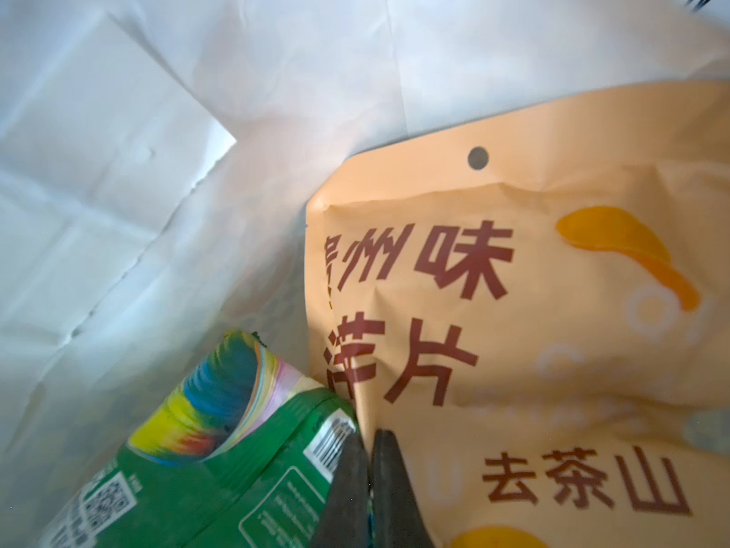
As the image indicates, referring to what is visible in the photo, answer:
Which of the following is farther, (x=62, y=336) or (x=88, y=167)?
(x=62, y=336)

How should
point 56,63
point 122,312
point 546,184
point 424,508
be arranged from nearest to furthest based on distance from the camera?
point 56,63, point 424,508, point 122,312, point 546,184

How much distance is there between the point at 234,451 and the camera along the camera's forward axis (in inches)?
3.79

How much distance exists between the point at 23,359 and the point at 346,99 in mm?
135

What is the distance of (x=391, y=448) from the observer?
8.1cm

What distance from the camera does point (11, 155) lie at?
0.064 meters

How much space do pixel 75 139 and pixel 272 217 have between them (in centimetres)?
7.0

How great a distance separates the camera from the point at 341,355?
112mm

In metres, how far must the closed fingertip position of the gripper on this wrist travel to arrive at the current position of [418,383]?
0.027

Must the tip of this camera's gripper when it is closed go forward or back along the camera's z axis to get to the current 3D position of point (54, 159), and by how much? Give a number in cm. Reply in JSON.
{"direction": "back", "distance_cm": 2.6}

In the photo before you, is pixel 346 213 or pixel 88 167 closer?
pixel 88 167

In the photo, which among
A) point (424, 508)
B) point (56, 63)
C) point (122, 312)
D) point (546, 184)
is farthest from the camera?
point (546, 184)

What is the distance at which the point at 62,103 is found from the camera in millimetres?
65

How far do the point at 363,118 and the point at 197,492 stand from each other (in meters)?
0.137

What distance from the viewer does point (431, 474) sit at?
0.298 ft

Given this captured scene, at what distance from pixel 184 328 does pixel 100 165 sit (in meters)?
0.078

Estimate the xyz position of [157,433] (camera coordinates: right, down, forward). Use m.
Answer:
(-0.068, 0.049, 0.101)

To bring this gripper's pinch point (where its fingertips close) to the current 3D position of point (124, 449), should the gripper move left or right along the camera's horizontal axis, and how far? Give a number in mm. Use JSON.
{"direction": "left", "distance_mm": 78}

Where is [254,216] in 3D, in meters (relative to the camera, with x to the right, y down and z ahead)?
(-0.046, -0.022, 0.127)

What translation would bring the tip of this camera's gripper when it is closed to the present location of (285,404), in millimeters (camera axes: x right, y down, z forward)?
(-26, -11, 5)

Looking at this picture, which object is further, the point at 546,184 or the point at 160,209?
the point at 546,184

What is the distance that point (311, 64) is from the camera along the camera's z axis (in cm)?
9.9

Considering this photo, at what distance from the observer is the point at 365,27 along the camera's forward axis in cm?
10.1

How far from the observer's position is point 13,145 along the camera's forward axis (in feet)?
0.209

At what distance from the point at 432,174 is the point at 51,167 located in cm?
12.4

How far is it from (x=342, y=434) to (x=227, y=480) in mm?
37

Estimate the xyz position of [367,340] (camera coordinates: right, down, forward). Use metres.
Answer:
(0.001, 0.023, 0.113)
